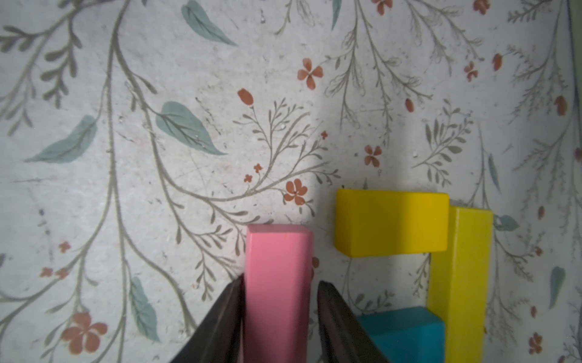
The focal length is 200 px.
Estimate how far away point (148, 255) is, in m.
0.088
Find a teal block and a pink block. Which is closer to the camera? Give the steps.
Teal block: at (405, 332), depth ≈ 10.6 cm
Pink block: at (276, 251), depth ≈ 8.3 cm
Comparison: 8.3 < 10.6
Closer: pink block
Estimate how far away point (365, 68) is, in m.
0.115
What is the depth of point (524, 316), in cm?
15.0
